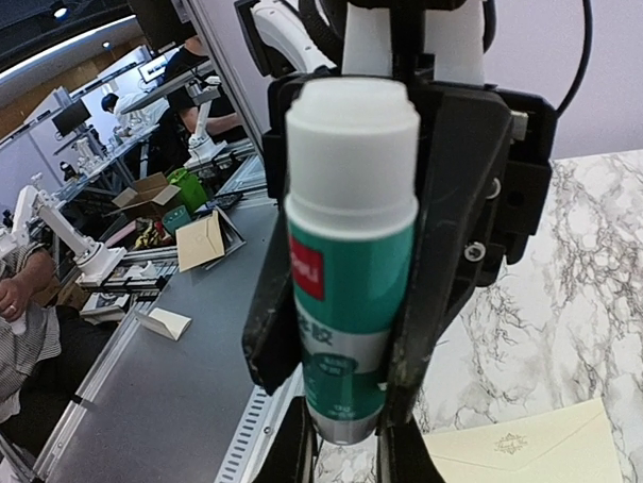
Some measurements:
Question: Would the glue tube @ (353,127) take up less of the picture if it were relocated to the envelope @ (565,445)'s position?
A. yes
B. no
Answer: A. yes

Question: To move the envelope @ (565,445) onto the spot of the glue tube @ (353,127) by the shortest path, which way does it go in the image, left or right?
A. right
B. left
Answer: B. left

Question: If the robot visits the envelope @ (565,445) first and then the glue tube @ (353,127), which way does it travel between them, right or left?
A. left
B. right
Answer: A. left

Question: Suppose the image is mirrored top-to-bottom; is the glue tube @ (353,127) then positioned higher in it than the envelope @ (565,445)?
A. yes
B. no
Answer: B. no

